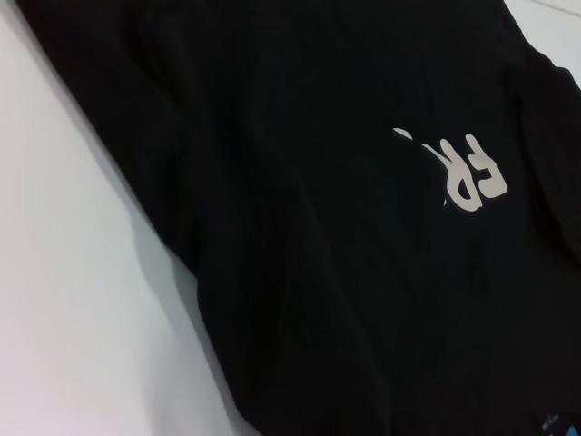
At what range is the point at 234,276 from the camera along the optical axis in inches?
8.12

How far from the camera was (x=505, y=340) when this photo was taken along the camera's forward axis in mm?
303

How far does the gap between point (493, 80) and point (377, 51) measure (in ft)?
0.438

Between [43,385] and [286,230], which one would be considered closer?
[43,385]

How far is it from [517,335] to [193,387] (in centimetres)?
20.0

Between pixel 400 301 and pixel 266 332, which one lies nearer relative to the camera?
pixel 266 332

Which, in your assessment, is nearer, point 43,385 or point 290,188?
point 43,385

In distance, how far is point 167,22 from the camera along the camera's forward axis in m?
0.249

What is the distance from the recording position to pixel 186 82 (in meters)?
0.235

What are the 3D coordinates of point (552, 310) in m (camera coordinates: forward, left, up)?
(0.346, -0.166, -0.055)

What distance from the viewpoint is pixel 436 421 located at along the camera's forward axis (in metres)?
0.247

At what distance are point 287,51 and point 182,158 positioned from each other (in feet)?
0.367

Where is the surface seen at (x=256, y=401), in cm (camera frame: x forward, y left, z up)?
(19.8, 1.0, -6.4)

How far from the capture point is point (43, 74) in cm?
21.5

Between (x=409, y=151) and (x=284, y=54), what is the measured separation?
9.3 cm

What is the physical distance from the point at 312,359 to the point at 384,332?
0.218 feet

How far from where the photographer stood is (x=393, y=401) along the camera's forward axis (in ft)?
0.781

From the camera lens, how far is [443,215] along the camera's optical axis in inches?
12.50

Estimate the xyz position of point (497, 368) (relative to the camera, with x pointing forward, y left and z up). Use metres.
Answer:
(0.288, -0.110, -0.076)

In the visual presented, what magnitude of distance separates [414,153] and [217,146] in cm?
14.5

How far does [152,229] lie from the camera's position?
8.39 inches

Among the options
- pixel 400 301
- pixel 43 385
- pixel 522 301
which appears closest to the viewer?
pixel 43 385

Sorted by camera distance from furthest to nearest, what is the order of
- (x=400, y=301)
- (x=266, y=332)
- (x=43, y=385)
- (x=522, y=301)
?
1. (x=522, y=301)
2. (x=400, y=301)
3. (x=266, y=332)
4. (x=43, y=385)
